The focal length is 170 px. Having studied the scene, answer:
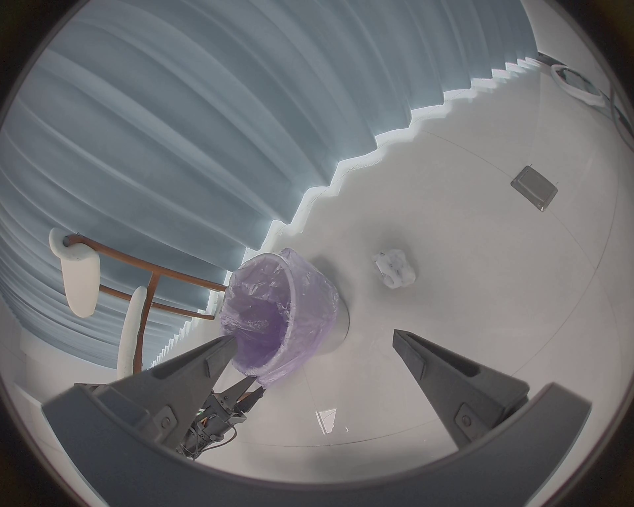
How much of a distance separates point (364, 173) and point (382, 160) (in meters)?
0.089

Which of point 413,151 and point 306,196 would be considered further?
point 306,196

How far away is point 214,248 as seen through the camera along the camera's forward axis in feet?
2.284

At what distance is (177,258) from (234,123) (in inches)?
23.77

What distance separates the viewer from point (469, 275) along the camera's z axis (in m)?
0.300

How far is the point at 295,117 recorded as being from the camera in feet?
1.500

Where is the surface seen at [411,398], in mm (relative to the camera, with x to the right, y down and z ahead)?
(215, 328, 280)

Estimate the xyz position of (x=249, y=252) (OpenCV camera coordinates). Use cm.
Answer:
(-32.6, -0.8, 80.0)

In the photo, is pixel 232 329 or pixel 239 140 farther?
pixel 239 140

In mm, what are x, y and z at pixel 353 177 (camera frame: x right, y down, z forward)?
(145, -299, 630)

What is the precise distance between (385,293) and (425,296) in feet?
0.315

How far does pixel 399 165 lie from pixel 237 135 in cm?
55.8

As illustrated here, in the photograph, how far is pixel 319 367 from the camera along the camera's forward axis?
16.77 inches

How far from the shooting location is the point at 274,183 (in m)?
0.614

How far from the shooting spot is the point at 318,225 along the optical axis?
2.079ft

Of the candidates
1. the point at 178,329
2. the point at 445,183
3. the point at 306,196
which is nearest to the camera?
the point at 445,183

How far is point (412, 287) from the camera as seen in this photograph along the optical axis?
368 millimetres

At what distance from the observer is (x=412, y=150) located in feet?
1.673

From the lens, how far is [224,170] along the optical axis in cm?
46.8

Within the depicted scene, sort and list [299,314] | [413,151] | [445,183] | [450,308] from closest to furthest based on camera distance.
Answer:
[299,314], [450,308], [445,183], [413,151]

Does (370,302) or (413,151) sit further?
(413,151)

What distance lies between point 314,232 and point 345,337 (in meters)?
0.378

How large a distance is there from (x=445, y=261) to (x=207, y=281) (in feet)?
2.929
